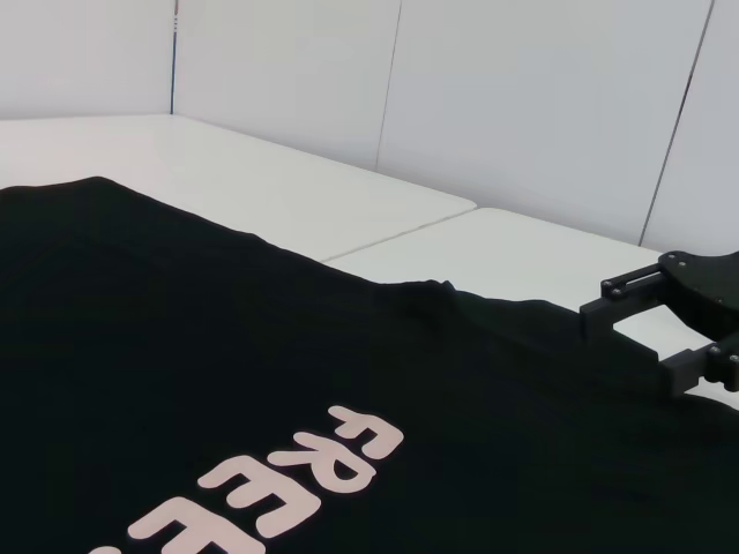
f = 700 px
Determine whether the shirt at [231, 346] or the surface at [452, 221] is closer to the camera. The shirt at [231, 346], it seems.
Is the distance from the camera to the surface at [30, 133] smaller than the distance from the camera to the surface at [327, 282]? No
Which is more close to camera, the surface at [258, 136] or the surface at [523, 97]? the surface at [523, 97]
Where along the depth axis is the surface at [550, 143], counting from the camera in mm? I'd say 834 millimeters.
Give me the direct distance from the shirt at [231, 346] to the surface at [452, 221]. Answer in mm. About 410 millimeters.
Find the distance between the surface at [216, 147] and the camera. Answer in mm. Estimated at 930 millimeters.
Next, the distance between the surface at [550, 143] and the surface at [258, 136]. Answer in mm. Roughly 420 millimeters in a straight line.
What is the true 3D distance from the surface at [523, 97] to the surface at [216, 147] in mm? 396 millimeters
